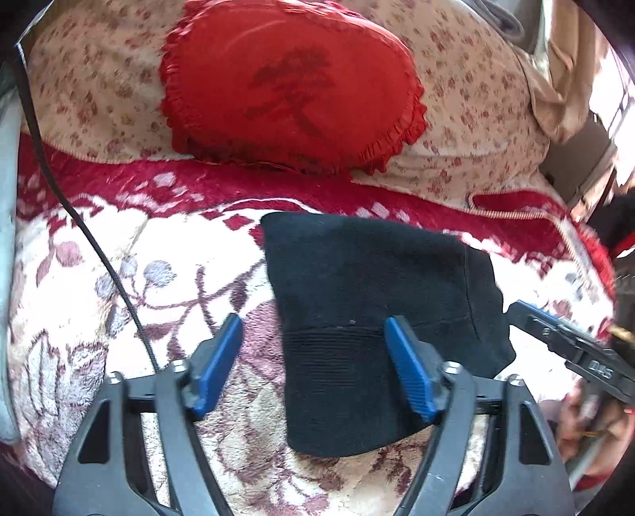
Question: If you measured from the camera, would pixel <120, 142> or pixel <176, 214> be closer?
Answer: pixel <176, 214>

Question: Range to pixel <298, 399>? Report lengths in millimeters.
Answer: approx. 111 millimetres

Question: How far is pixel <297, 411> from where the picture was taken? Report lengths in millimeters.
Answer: approx. 108 millimetres

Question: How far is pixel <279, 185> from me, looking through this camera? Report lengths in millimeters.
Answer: approx. 280 millimetres

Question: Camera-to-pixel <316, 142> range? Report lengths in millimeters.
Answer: approx. 315 millimetres

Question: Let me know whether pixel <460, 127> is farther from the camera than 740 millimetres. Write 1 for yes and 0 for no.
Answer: 0

